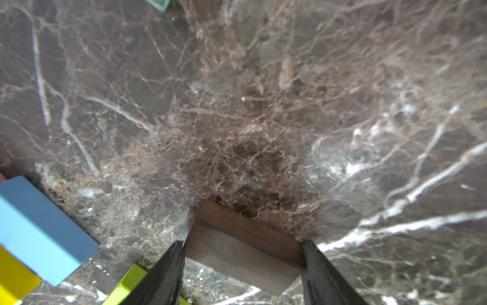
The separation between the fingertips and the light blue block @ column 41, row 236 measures 0.113 meters.
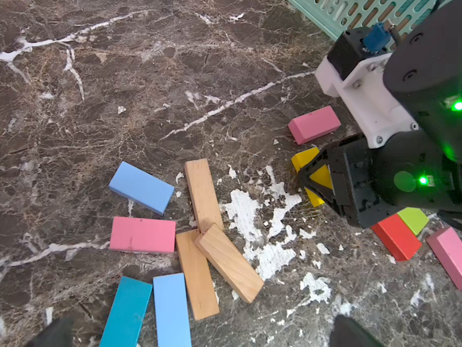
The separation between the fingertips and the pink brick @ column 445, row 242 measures 0.356 meters.
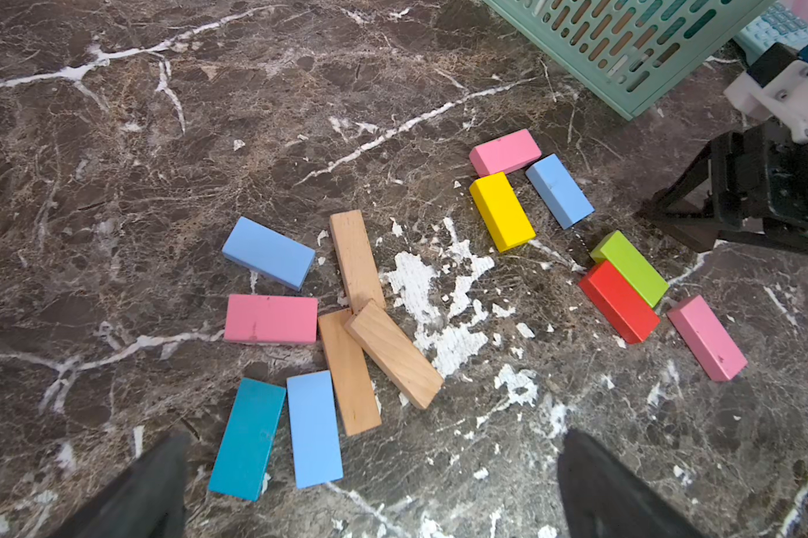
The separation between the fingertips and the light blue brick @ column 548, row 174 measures 0.313 meters.
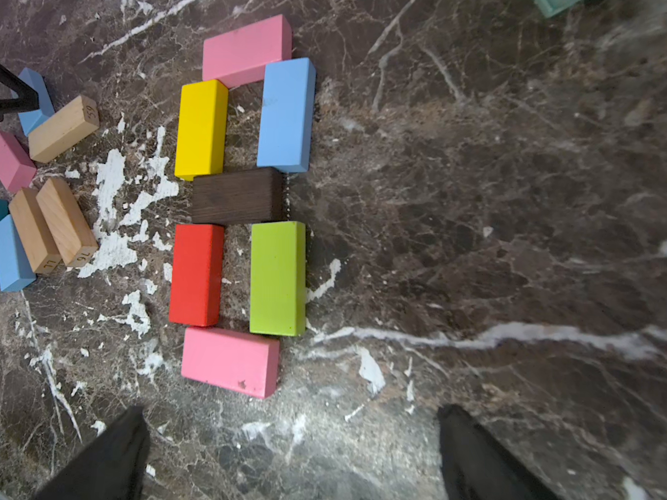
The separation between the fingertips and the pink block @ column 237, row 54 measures 0.204 meters.
